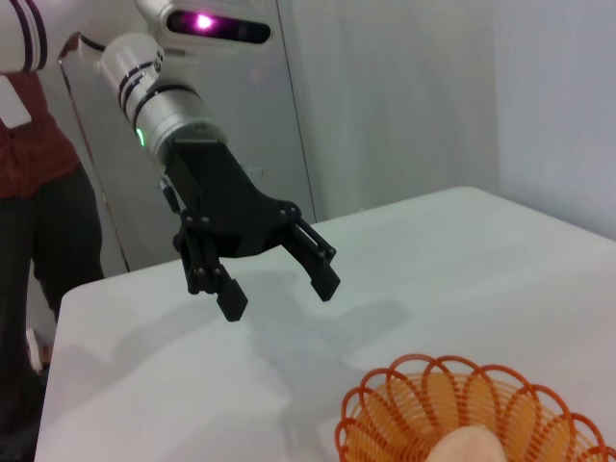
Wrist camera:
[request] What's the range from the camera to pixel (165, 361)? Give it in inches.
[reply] 22 inches
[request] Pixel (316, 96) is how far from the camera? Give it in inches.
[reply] 69 inches
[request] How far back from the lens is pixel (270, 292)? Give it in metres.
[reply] 0.67 metres
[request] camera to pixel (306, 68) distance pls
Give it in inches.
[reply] 70 inches
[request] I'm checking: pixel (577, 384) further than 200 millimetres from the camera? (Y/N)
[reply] Y
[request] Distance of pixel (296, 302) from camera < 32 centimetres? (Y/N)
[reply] N
